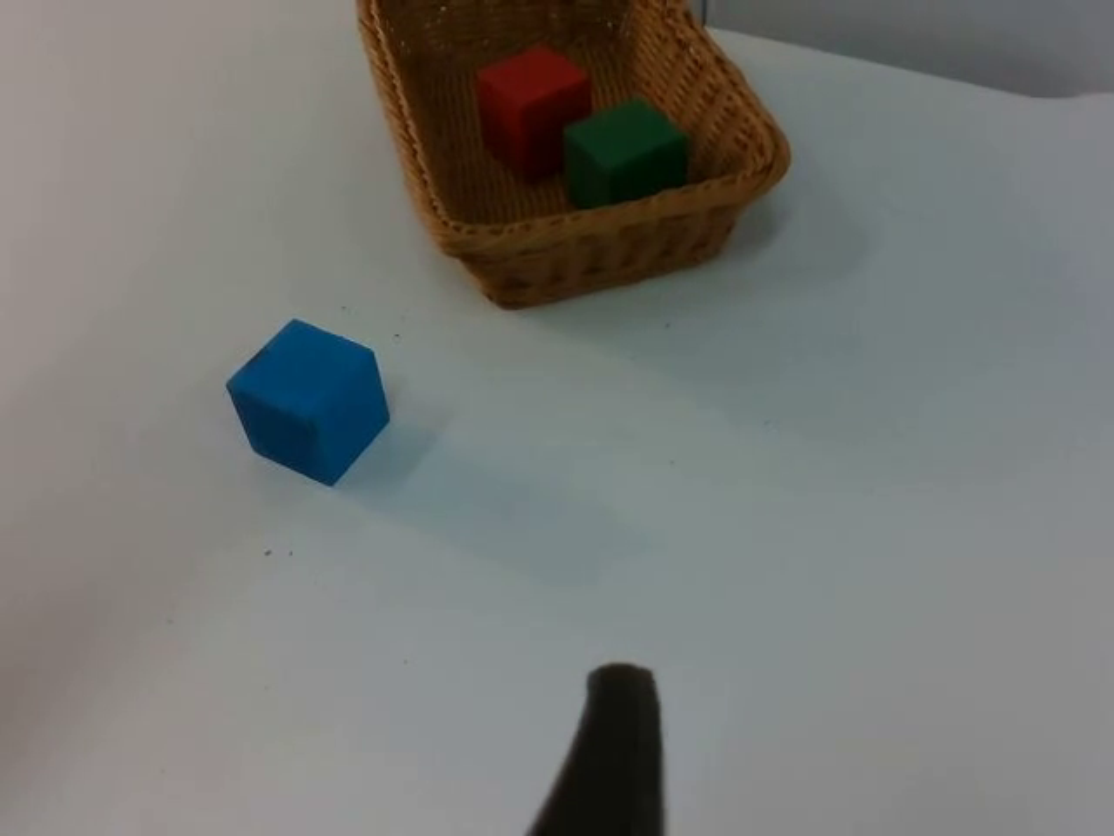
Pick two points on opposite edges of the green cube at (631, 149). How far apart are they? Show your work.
Actual size ≈ 6.8 cm
Edge pixels: (565, 162), (687, 139)
Size in pixels = √((687 - 565)² + (162 - 139)²) = 124 px
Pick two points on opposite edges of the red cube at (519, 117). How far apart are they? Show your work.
Actual size ≈ 6.7 cm
Edge pixels: (499, 157), (555, 52)
Size in pixels = √((555 - 499)² + (157 - 52)²) = 119 px
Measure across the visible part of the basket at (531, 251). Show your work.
Actual size ≈ 19.4 cm
Edge pixels: (402, 163), (746, 82)
Size in pixels = √((746 - 402)² + (163 - 82)²) = 353 px
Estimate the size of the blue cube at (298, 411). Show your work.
Actual size ≈ 7.3 cm
Edge pixels: (262, 454), (358, 344)
Size in pixels = √((358 - 262)² + (454 - 344)²) = 146 px
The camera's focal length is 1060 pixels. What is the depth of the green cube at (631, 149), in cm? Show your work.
Depth = focal length × actual size / size in pixels = 1060 × 6.8 / 124 = 58.1 cm
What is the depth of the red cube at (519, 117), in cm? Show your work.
Depth = focal length × actual size / size in pixels = 1060 × 6.7 / 119 = 59.7 cm
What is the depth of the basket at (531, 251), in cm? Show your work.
Depth = focal length × actual size / size in pixels = 1060 × 19.4 / 353 = 58.3 cm
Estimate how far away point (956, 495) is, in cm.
48.0
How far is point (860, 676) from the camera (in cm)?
42.4
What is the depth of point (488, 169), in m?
0.643
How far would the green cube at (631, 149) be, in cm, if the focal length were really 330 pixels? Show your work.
Depth = focal length × actual size / size in pixels = 330 × 6.8 / 124 = 18.1 cm
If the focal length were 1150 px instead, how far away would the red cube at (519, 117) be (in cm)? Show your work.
Depth = focal length × actual size / size in pixels = 1150 × 6.7 / 119 = 64.7 cm
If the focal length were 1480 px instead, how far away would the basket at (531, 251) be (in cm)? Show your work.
Depth = focal length × actual size / size in pixels = 1480 × 19.4 / 353 = 81.3 cm
